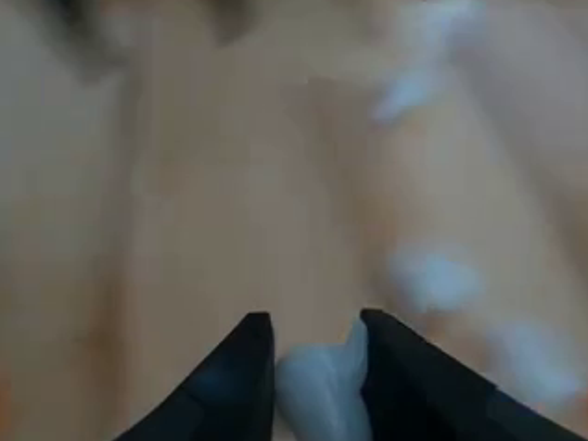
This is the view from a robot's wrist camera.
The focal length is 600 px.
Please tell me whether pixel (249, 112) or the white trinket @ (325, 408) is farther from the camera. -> pixel (249, 112)
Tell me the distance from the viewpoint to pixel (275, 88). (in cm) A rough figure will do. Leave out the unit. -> 24
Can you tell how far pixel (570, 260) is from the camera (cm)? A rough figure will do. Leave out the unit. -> 20
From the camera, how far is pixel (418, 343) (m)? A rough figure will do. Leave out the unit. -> 0.09
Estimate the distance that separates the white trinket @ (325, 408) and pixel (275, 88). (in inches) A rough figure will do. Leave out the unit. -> 7
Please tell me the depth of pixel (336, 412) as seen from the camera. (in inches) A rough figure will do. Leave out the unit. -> 3
